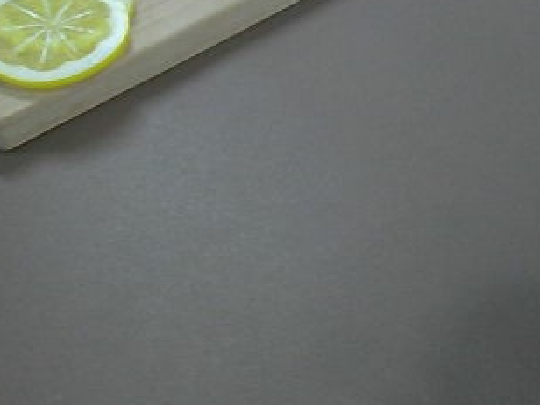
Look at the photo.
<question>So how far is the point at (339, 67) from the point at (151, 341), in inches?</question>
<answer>approximately 5.8 in</answer>
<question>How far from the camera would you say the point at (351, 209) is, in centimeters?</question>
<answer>approximately 30.3 cm</answer>
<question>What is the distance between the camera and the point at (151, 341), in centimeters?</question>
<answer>approximately 27.0 cm</answer>
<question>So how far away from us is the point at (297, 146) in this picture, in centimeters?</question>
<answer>approximately 32.3 cm</answer>
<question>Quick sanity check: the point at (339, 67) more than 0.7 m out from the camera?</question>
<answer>no</answer>
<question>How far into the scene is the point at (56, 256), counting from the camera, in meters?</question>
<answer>approximately 0.292 m</answer>
